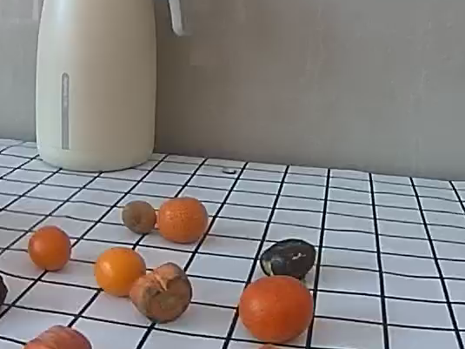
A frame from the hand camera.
I'd like to know the width of the small brown fruit at pixel [162, 293]. Roughly is fine. Tell me briefly.
Answer: It's about 4cm across.
Between the small brown fruit at pixel [162, 293] and the bigger orange at pixel [274, 309], how far is it? Roughly is fine. Tell me briefly.
Answer: The distance is about 7cm.
From the camera, how far is the cream thermos jug? Roughly is fine. Tell me briefly.
Answer: The cream thermos jug sits about 65cm away.
Depth of the bigger orange at pixel [274, 309] from the viewer? Roughly is fine. Tell me briefly.
Answer: It's about 37cm away.
